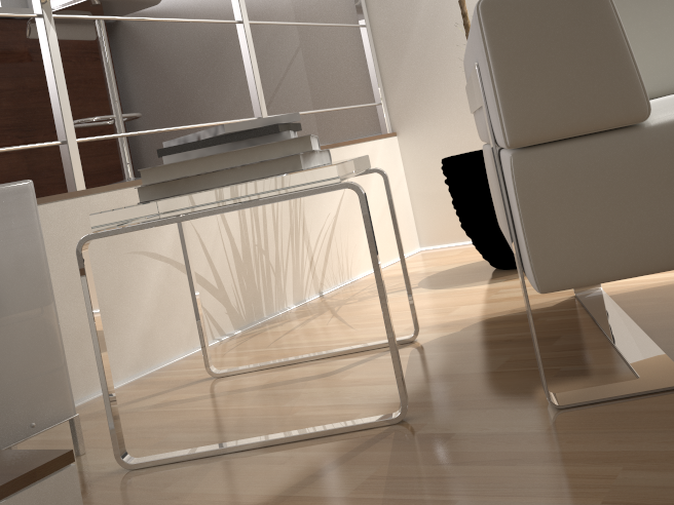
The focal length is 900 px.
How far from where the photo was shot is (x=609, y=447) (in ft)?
3.73

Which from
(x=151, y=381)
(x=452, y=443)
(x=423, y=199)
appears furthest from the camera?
(x=423, y=199)

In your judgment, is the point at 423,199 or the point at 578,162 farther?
the point at 423,199

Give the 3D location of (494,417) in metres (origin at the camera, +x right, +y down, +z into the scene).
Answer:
(0.23, 0.23, 1.34)

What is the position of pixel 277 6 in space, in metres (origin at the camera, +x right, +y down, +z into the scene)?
(-0.24, -0.98, 3.51)

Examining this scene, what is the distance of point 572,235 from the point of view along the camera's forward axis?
3.72 feet

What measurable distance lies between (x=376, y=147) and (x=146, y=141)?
1.28 m

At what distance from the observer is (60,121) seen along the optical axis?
206 centimetres

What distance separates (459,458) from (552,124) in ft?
1.46

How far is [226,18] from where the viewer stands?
12.0 ft

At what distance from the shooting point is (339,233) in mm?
2944

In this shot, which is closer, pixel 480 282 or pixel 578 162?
pixel 578 162

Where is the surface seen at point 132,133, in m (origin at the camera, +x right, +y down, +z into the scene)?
(-0.51, -0.30, 2.25)

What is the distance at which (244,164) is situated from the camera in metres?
1.45

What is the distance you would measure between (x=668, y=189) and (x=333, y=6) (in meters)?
2.46

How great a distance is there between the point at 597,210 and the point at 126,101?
10.6 ft

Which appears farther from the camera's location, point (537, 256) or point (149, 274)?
point (149, 274)

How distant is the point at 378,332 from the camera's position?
210 cm

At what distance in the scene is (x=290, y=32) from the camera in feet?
11.5

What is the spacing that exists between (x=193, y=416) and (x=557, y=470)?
80 centimetres

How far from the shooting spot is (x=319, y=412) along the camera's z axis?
61.4 inches

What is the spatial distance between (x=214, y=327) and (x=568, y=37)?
151 cm

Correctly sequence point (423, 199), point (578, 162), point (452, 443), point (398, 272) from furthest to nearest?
point (423, 199)
point (398, 272)
point (452, 443)
point (578, 162)
